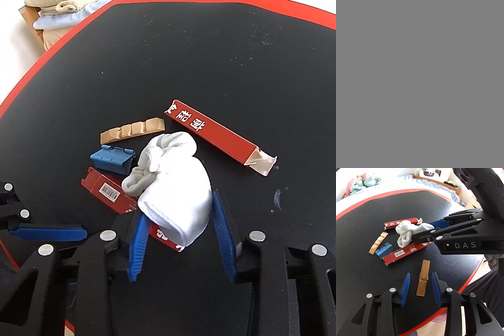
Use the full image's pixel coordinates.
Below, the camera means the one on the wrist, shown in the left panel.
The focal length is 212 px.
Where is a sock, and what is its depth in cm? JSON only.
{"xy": [174, 190], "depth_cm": 10.1}
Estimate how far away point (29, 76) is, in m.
0.294
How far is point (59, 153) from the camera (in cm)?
18.6
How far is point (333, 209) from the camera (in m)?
0.116
